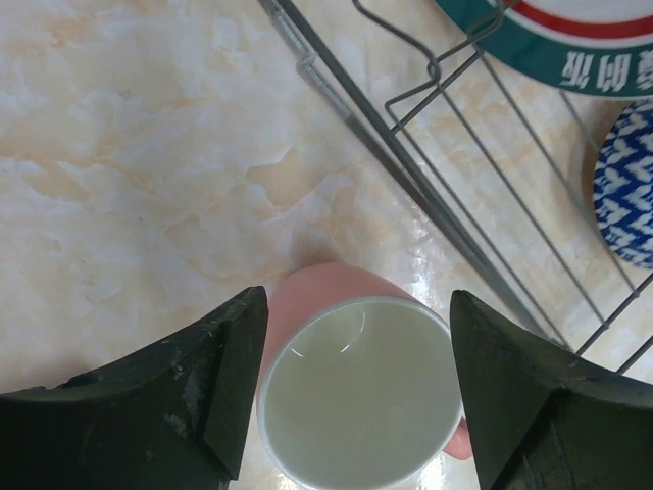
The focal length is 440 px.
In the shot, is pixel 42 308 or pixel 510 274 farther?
pixel 510 274

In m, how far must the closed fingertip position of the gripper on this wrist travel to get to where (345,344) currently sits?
0.122

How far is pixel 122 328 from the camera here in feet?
0.798

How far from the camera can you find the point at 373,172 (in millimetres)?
254

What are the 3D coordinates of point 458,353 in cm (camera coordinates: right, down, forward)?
(4.1, 3.3, 13.3)

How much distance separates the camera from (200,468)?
9.0 centimetres

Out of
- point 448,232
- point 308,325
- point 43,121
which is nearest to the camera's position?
point 308,325

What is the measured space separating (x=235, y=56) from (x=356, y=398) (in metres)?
0.184

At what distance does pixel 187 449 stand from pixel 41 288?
191 mm

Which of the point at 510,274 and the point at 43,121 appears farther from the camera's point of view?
the point at 510,274

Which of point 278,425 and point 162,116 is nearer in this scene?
point 278,425

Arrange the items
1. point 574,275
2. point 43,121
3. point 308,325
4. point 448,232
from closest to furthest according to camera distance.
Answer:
point 308,325 < point 43,121 < point 448,232 < point 574,275

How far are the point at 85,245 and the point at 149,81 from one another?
90 mm

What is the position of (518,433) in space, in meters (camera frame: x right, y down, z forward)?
(0.038, 0.037, 0.083)

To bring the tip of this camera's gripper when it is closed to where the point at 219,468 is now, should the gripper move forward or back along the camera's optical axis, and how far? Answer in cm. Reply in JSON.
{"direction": "back", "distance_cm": 4.7}

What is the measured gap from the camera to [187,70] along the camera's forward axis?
0.227 metres

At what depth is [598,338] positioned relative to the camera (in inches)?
12.10

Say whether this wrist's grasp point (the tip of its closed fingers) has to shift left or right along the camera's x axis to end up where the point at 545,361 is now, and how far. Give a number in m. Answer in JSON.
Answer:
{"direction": "right", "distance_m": 0.033}

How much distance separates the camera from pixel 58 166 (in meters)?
0.224

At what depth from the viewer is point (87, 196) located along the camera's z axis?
0.229m

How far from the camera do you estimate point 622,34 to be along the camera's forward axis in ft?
0.625

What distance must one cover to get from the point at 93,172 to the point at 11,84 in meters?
0.051

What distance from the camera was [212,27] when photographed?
0.226 metres

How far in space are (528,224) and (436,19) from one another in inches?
5.43

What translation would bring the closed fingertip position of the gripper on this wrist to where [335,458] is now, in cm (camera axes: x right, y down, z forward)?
(-0.6, 6.8, 3.0)

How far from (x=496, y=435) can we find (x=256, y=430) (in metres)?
0.202

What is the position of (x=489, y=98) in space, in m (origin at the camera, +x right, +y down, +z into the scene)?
(0.099, -0.088, 0.260)
